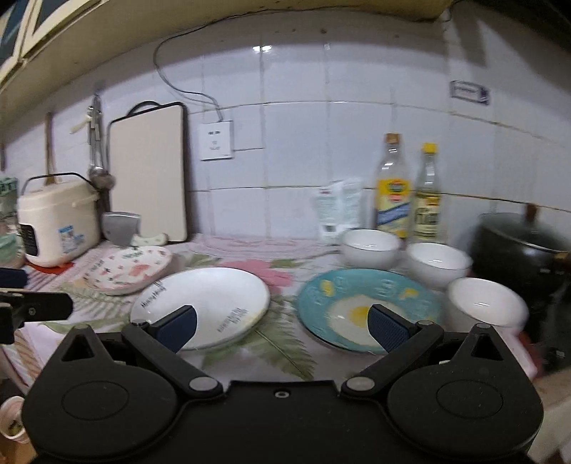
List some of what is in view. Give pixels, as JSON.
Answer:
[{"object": "blue egg plate", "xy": [367, 306]}]

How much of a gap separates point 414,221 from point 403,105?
0.900 ft

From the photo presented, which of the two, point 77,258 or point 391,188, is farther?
point 77,258

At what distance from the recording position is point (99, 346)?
0.063 meters

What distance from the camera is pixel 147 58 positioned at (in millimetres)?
529

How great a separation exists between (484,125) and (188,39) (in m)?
0.792

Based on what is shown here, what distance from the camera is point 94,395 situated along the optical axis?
0.043 m

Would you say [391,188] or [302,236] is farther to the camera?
[302,236]

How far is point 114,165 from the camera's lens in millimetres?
629

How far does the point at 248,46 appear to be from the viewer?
500 mm

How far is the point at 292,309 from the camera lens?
1.246 feet

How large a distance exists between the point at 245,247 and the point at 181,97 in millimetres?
424

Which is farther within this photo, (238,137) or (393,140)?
(238,137)

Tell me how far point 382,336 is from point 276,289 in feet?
1.075

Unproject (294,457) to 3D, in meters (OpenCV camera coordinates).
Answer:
(0.002, 0.038, 0.037)

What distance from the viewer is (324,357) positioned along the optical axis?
28.6 centimetres

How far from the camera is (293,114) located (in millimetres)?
554

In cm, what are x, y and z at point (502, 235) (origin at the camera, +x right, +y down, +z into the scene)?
(40.8, -2.2, 36.4)
